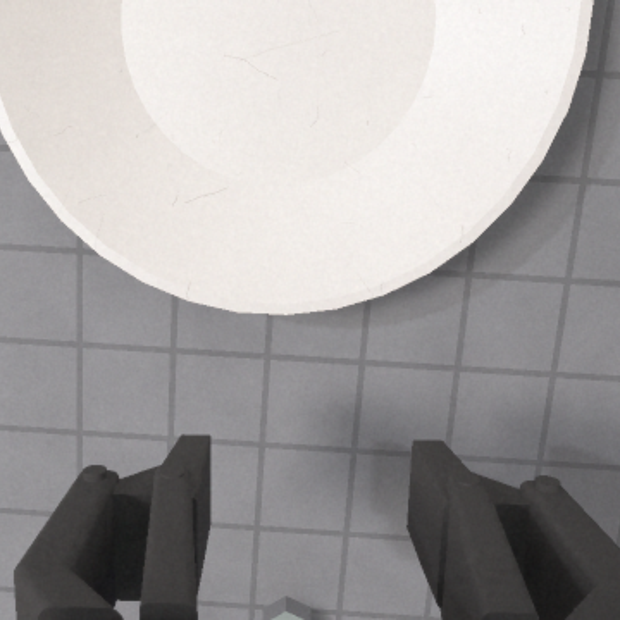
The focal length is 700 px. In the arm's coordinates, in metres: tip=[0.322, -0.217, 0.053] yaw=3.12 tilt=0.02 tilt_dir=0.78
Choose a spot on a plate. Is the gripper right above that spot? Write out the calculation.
Plate: pixel (279, 133)
Spot straight below the gripper: (302, 398)
Gap right in the picture ≈ -0.009 m
Gap up in the picture ≈ 0.081 m
Picture right, in the arm's axes = (cos(yaw), sin(yaw)) = (cos(3.12), sin(3.12)) = (-1.000, 0.022)
Picture up, in the arm's axes = (-sin(yaw), cos(yaw)) = (-0.022, -1.000)
Move = gap right × picture right + gap up × picture up = -0.009 × (-1.000, 0.022) + 0.081 × (-0.022, -1.000) = (0.007, -0.081) m
Target = tip + move = (0.322, -0.217) + (0.007, -0.081) = (0.329, -0.298) m
Distance to move = √(0.007² + (-0.081)²) = 0.081 m
Lined up (within 0.02 m)? 0.081 ≥ 0.02, so no
